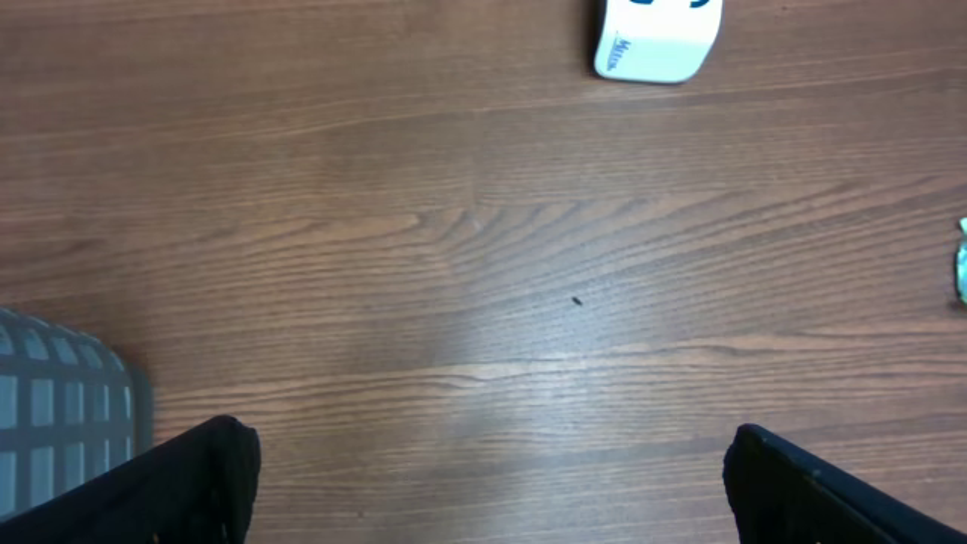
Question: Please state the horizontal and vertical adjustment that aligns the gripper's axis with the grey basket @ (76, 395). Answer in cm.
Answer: 22.0 centimetres left and 10.1 centimetres down

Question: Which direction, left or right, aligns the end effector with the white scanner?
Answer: right

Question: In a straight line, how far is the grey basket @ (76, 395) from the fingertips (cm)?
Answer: 27.6 centimetres

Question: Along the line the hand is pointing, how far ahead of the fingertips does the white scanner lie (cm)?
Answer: 35.5 centimetres

